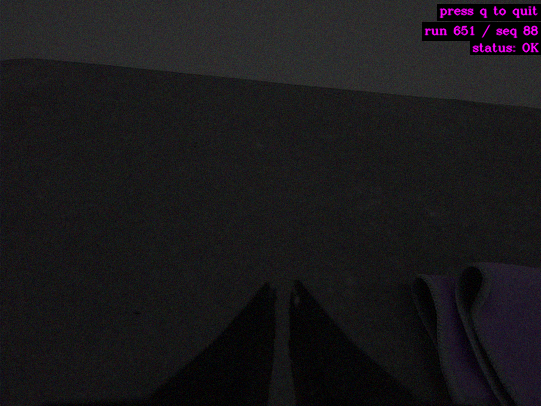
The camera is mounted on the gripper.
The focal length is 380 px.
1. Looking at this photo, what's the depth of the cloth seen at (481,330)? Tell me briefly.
About 24.6 cm.
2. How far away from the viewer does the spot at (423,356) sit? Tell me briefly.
Estimated at 24.7 cm.
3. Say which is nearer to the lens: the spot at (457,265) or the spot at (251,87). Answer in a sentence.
The spot at (457,265) is closer.
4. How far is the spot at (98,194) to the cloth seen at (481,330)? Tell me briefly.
Roughly 33.0 cm.
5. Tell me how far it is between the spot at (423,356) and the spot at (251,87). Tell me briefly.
Best guess: 55.0 cm.
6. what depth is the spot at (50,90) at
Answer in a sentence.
The camera is 55.5 cm from the spot at (50,90).
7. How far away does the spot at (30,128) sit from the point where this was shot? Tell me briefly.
Close to 44.9 cm.
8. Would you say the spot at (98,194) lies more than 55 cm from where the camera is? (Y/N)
N
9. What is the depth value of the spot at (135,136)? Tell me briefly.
About 46.6 cm.
